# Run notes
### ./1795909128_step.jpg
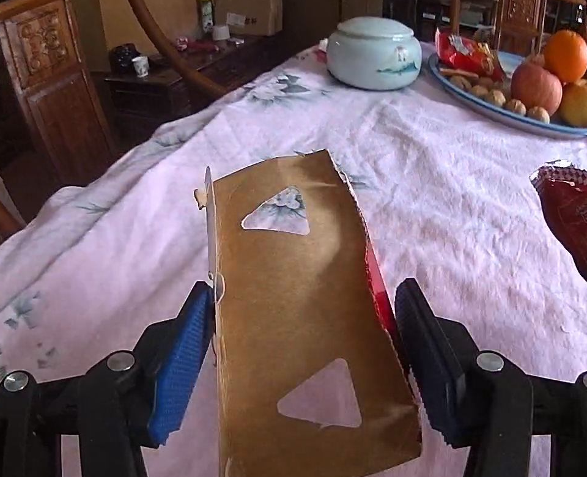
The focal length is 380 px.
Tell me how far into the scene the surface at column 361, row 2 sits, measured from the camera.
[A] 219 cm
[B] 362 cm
A
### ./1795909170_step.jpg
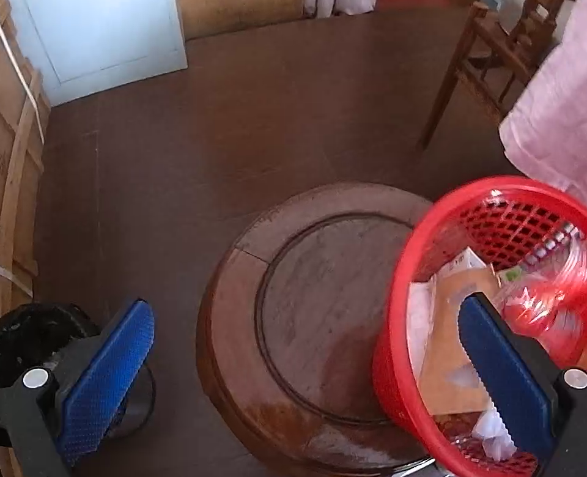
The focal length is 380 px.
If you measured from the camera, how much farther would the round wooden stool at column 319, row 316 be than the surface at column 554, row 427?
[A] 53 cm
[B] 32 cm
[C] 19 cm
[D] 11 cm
B
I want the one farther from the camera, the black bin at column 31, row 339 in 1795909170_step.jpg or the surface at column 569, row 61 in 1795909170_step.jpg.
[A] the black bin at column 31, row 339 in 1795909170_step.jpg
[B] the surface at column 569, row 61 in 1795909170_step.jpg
A
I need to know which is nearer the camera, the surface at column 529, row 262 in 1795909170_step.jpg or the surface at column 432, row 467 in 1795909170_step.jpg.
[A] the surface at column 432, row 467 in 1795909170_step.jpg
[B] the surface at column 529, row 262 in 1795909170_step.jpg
B
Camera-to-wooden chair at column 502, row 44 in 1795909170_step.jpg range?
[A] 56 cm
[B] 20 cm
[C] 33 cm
A
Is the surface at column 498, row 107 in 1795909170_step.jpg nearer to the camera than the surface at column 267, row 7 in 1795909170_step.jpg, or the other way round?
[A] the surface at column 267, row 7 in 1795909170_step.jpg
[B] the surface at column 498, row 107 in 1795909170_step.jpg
B
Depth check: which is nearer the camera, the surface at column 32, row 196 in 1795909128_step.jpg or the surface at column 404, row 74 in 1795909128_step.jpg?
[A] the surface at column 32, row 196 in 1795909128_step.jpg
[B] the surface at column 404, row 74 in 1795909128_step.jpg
B
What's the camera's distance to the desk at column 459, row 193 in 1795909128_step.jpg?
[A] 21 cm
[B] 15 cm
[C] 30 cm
C
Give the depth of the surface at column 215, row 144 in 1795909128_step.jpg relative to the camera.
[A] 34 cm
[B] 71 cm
A
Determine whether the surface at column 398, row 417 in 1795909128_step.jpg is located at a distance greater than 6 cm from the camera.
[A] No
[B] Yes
B
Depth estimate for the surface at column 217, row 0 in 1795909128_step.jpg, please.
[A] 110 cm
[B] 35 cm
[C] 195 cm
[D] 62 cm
C
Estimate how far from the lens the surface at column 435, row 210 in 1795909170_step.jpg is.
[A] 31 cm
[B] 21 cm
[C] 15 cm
B
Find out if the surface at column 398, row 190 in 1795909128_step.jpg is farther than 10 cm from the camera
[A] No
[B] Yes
B
